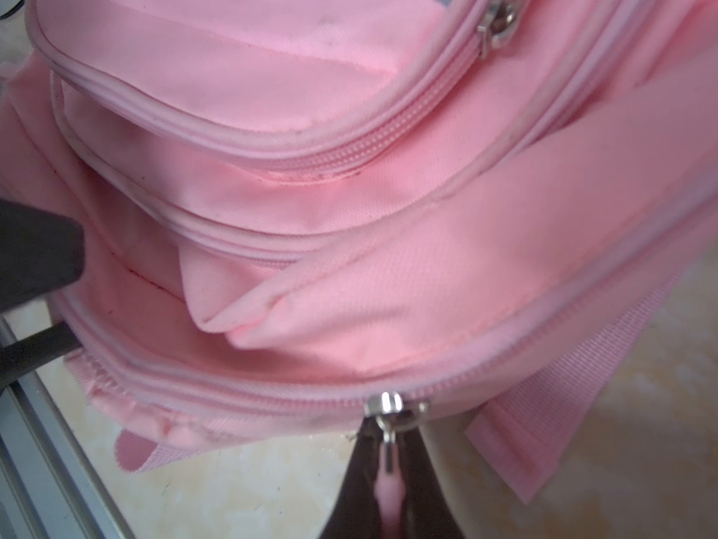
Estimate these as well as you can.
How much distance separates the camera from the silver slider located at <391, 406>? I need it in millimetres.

80

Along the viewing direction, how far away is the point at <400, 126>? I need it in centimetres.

8.9

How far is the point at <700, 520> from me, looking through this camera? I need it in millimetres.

82

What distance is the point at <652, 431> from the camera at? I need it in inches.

3.5

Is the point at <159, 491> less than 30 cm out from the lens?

Yes

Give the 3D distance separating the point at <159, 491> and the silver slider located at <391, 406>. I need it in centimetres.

15.0

